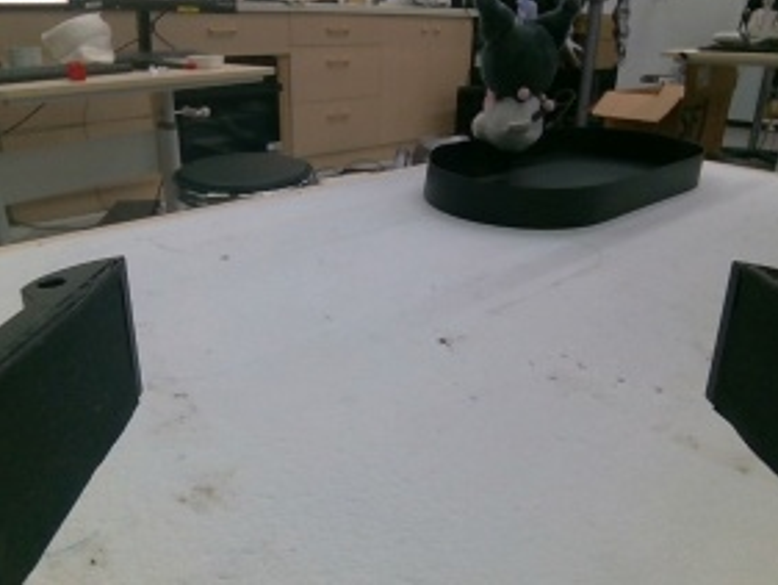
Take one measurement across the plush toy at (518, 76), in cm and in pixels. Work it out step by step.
True span ≈ 11.7 cm
Opposite edges: (511, 151), (524, 19)
Span in pixels = √((524 - 511)² + (151 - 19)²) = 133 px
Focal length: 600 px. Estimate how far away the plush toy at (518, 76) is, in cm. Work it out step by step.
Depth = focal length · true span / span in pixels = 600 · 11.7 / 133 = 52.8 cm
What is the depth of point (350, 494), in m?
0.184
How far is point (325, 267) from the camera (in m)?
0.352
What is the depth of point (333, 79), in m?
2.946
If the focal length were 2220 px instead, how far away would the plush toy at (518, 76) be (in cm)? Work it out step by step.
Depth = focal length · true span / span in pixels = 2220 · 11.7 / 133 = 195.3 cm
